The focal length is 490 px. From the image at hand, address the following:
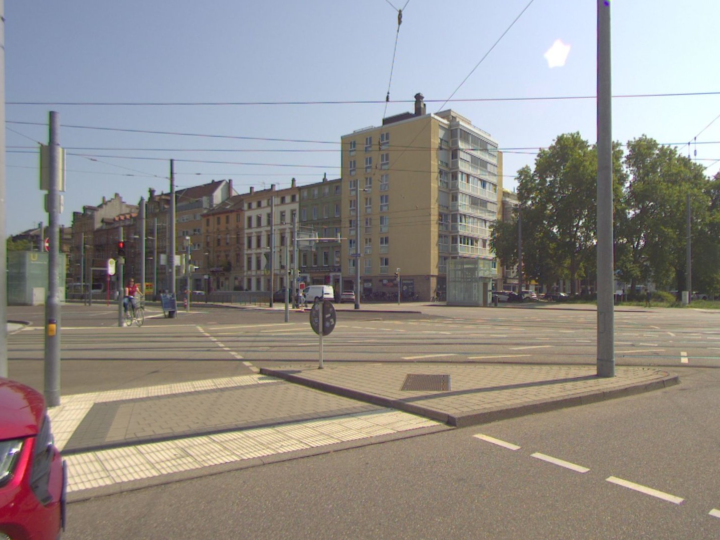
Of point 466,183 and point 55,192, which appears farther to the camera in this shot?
point 466,183

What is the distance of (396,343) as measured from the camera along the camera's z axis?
12.1 metres

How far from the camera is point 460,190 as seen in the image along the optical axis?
65.0 metres

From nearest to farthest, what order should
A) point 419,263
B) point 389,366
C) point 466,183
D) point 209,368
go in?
1. point 389,366
2. point 209,368
3. point 419,263
4. point 466,183

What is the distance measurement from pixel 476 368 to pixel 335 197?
6591cm

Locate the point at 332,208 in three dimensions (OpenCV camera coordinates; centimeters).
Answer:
(-391, -874, 7302)

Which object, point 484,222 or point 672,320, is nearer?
point 672,320

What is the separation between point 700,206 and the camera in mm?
53671

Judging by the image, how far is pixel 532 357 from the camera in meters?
9.48

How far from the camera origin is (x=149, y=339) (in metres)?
13.3

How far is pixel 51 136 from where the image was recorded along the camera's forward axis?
256 inches

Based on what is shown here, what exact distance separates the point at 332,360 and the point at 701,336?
11529mm

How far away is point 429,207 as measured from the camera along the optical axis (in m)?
61.6

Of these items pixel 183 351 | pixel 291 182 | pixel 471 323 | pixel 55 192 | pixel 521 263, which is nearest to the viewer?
pixel 55 192

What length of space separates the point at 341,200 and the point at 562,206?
30502mm

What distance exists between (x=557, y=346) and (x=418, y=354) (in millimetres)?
3640

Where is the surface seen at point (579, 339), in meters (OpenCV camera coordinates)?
(5.93, 1.81, 12.74)

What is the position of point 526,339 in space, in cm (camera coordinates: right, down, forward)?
(450, 180, 1285)

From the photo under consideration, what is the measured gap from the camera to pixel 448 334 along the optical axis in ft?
47.1

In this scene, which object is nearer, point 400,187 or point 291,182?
point 400,187

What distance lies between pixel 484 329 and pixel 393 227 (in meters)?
49.3

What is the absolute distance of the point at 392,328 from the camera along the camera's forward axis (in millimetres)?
16309

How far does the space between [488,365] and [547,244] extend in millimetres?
58175
